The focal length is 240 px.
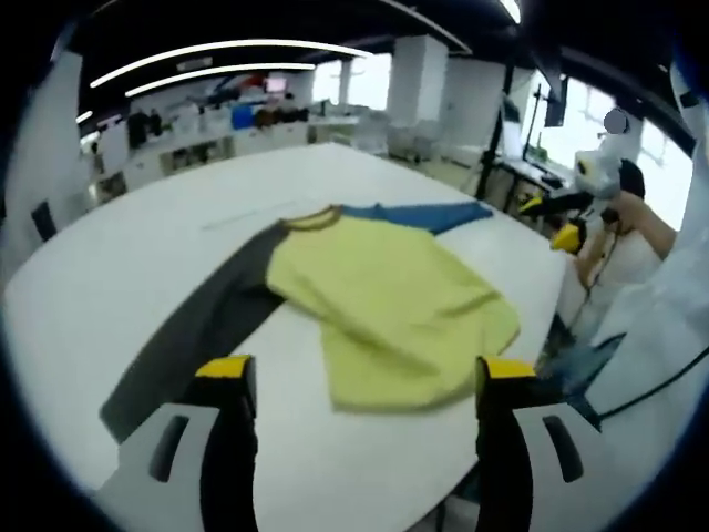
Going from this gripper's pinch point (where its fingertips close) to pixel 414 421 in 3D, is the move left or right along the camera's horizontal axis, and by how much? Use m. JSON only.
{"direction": "right", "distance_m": 0.052}

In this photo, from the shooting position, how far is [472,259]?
0.413m

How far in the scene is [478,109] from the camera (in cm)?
344.3

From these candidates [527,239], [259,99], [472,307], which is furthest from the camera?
[259,99]

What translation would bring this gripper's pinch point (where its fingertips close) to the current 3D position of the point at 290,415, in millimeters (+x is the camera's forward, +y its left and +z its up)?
(53, 65, -95)

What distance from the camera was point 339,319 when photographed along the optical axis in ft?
0.877

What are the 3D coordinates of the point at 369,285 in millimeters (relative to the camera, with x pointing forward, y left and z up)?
(329, -8, -36)

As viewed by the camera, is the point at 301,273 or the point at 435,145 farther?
the point at 435,145

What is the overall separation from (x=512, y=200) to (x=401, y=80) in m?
3.358

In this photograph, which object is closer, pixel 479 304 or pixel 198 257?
pixel 479 304

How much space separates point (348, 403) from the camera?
7.60 inches

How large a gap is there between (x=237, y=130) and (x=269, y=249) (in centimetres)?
224.1

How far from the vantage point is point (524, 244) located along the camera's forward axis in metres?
0.495

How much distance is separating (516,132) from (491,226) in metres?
0.545

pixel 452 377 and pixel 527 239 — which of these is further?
pixel 527 239

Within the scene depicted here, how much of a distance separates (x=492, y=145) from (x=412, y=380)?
89.9 centimetres

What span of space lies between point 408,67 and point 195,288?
450.8 centimetres

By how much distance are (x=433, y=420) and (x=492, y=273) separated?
29.3 cm

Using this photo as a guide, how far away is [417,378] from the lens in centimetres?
21.9

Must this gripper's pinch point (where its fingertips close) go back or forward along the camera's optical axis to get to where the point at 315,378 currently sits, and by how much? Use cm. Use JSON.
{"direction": "forward", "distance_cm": 8.9}

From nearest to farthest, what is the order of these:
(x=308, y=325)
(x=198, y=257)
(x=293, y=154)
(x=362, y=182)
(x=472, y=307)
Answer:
1. (x=308, y=325)
2. (x=472, y=307)
3. (x=198, y=257)
4. (x=362, y=182)
5. (x=293, y=154)

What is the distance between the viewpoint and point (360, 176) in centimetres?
71.8

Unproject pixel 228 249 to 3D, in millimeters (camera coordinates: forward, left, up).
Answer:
(363, 235, 17)

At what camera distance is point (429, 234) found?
1.448 ft

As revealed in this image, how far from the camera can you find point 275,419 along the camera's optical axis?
171mm

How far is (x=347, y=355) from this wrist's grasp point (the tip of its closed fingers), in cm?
12.5

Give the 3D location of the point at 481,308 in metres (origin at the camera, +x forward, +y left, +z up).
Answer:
(0.305, -0.170, -0.071)
